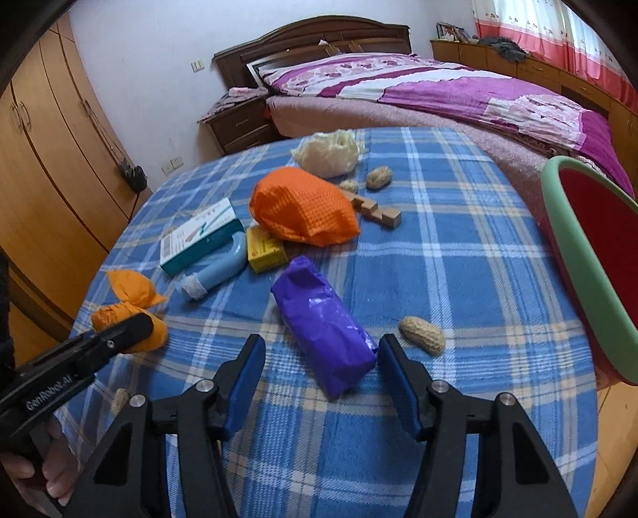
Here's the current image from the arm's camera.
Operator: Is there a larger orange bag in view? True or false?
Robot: true
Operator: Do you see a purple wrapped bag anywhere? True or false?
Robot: true
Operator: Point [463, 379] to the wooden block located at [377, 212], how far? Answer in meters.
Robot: 0.139
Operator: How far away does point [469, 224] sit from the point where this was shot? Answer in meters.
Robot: 0.167
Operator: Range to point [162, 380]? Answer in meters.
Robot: 0.144
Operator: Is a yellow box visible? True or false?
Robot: true
